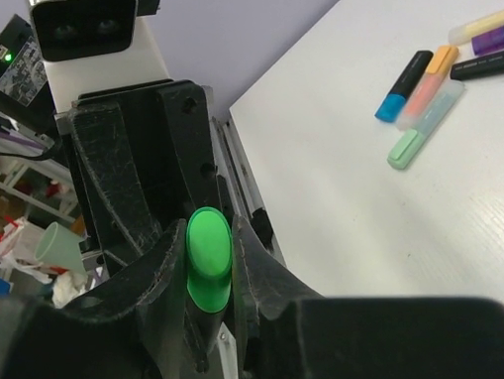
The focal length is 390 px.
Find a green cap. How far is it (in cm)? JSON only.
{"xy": [209, 236], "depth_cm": 13.1}
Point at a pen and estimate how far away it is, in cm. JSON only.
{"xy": [407, 147], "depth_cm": 43.3}
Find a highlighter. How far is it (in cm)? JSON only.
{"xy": [440, 64], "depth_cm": 45.6}
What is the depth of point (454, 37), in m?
0.47
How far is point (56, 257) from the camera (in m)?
0.80
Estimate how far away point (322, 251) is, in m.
0.47
